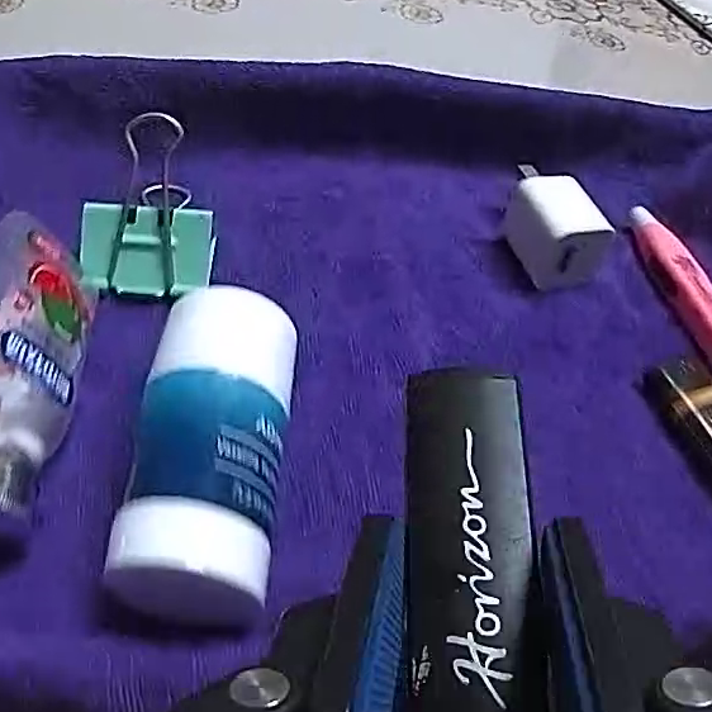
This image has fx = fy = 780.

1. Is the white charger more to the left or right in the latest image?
Right.
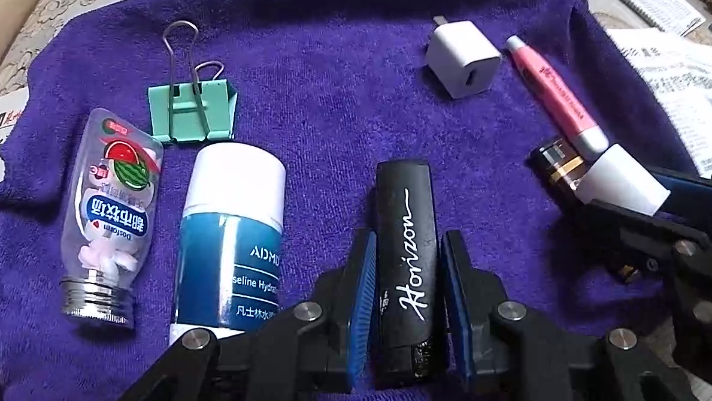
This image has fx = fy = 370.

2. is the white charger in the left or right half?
Right.
